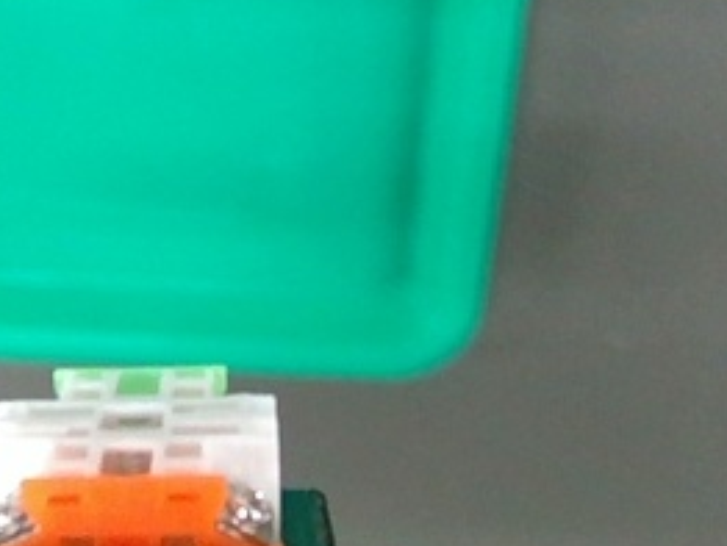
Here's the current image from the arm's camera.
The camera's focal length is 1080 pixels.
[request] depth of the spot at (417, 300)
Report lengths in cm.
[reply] 46.0 cm
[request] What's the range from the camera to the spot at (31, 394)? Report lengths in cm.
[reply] 49.3 cm
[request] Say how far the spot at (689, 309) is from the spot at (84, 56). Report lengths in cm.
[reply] 27.7 cm
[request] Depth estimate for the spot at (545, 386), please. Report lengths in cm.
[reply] 50.3 cm
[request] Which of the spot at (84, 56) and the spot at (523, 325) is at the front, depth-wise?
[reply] the spot at (84, 56)
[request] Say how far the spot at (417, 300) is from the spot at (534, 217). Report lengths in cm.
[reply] 5.9 cm
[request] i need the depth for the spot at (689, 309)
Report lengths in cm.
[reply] 48.5 cm
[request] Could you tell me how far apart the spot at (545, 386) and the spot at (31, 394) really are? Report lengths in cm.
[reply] 23.5 cm
